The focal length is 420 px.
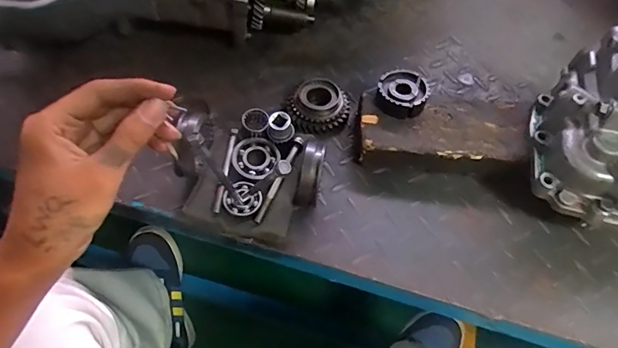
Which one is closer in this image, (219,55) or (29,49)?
(29,49)

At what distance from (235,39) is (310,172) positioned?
0.280m

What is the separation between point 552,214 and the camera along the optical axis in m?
0.460

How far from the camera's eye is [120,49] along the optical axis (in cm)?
57.6

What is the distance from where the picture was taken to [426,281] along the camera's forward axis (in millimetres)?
422

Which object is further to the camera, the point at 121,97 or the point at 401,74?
the point at 401,74

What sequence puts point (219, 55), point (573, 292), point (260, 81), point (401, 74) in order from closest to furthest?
point (573, 292) → point (401, 74) → point (260, 81) → point (219, 55)

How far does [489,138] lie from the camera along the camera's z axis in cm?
46.9

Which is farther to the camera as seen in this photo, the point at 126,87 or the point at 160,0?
the point at 160,0

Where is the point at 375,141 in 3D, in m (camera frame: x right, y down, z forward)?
(0.075, -0.036, 0.469)

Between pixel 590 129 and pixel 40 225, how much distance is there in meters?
0.469

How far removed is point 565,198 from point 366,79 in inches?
11.45

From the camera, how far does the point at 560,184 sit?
412 millimetres

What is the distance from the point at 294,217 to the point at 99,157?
0.221 m

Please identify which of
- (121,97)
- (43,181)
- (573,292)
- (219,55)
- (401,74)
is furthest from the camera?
(219,55)

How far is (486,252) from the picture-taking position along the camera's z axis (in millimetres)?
441

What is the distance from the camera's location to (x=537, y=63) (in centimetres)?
58.6

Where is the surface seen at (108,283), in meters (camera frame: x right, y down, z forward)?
(-0.265, 0.144, 0.552)

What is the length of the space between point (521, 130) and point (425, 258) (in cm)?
18.7

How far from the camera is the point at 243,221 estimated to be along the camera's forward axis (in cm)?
43.5

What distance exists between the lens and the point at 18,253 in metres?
0.270

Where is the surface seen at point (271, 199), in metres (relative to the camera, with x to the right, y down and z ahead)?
(-0.040, 0.027, 0.443)

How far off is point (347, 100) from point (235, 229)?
0.723 feet
